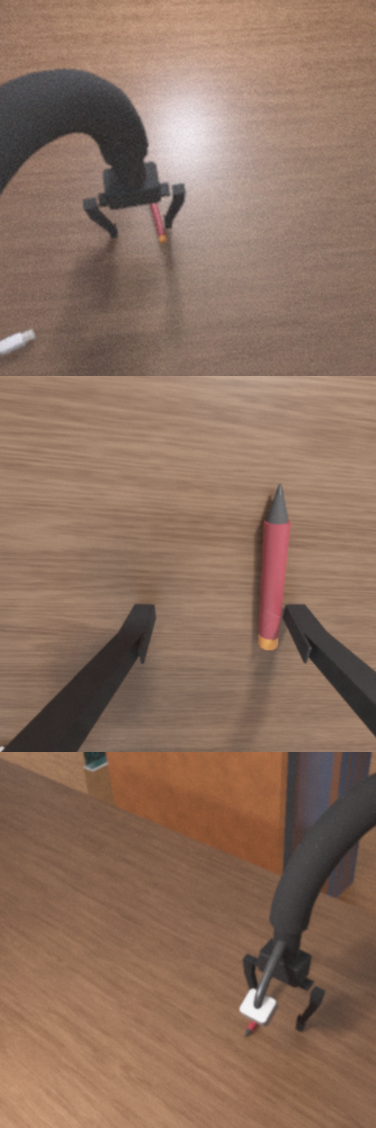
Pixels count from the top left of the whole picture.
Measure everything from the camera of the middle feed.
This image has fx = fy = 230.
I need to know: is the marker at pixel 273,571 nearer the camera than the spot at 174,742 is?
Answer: yes
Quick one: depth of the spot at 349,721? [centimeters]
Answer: 17.7 cm
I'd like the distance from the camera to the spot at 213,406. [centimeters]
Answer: 8.7 cm
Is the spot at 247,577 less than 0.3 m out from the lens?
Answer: yes
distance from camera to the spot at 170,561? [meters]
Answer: 0.115 m
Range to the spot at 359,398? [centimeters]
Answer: 8.4 cm
